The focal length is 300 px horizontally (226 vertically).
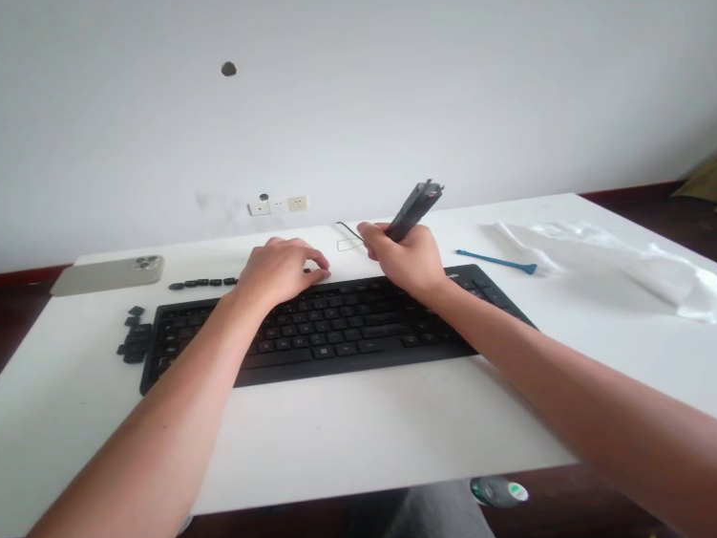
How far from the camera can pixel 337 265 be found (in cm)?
45.4

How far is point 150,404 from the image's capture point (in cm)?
20.4

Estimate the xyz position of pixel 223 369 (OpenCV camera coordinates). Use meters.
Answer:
(-0.120, 0.120, 0.244)

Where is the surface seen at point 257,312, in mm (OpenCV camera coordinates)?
(-103, 58, 288)

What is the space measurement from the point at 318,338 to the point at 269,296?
0.083 metres

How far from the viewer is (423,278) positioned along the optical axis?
31.4cm

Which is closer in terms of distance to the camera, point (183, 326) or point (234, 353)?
point (234, 353)

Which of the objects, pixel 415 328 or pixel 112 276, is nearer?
pixel 415 328

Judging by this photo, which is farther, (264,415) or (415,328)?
(415,328)

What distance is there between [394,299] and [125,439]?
30.8 cm

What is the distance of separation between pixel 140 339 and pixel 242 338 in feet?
0.504

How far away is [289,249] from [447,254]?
24.6cm

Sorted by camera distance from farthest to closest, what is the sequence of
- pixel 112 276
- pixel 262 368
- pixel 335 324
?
1. pixel 112 276
2. pixel 335 324
3. pixel 262 368

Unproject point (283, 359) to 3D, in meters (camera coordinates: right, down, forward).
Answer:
(-0.079, 0.127, 0.300)

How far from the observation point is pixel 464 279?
407 millimetres

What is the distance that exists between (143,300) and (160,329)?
88 mm

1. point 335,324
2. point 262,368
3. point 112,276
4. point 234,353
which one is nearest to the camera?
point 234,353

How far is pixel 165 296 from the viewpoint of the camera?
37.6cm

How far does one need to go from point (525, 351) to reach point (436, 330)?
0.084 meters

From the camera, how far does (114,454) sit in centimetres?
17.2

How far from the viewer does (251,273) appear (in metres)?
0.322

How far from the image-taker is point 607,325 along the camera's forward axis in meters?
0.400

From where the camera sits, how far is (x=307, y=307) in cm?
35.0
